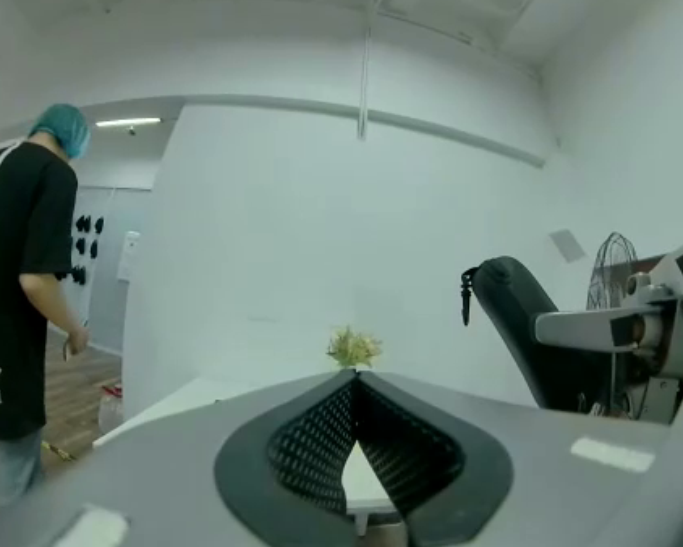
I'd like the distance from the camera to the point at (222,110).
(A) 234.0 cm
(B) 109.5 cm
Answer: B
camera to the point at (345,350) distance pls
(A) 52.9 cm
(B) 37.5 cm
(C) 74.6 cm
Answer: C
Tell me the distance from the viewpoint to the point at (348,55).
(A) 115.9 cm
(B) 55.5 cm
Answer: A
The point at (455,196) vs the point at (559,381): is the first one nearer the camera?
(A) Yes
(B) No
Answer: B
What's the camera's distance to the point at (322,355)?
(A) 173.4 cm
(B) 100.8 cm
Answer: B
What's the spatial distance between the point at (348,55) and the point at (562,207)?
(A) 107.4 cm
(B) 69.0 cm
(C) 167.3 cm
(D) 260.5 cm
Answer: C
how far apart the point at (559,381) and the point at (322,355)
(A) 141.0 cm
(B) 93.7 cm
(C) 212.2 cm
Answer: B
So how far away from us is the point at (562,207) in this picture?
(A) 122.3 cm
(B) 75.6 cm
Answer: A
